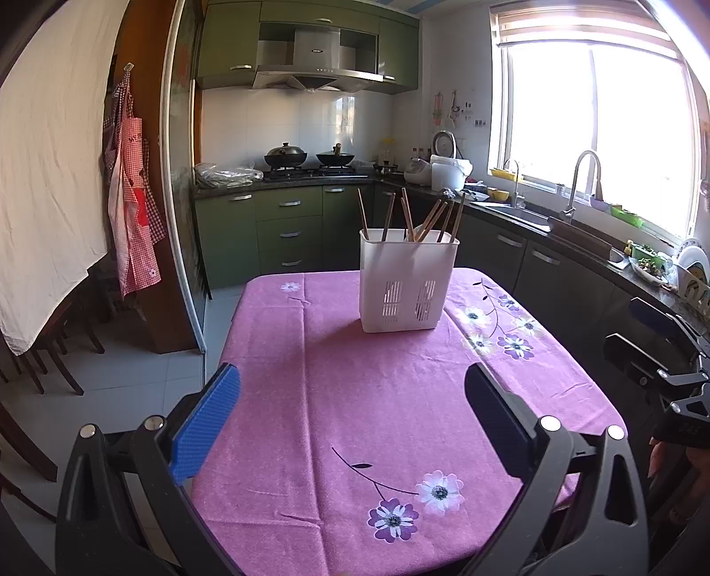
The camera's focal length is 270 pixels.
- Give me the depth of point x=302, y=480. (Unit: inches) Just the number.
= 8.7
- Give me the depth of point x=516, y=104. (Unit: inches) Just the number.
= 50.2
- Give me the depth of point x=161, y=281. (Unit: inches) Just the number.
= 42.6
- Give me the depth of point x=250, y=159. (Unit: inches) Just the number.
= 75.6
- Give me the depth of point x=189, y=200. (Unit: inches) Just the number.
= 56.5
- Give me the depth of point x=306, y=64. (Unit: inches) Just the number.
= 58.0
